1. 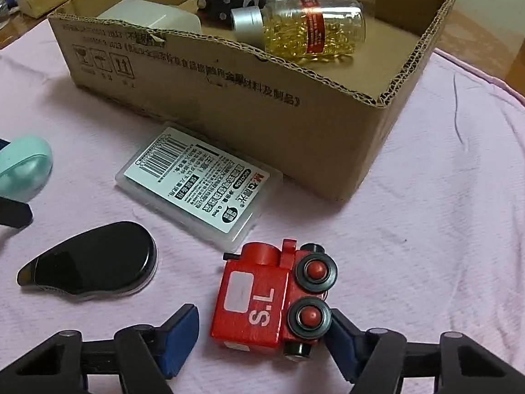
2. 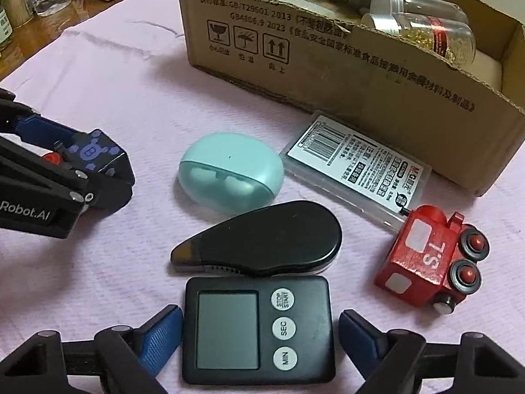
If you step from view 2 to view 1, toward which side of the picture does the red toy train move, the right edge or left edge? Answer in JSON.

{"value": "left edge"}

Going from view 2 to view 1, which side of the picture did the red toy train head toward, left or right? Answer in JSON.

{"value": "left"}

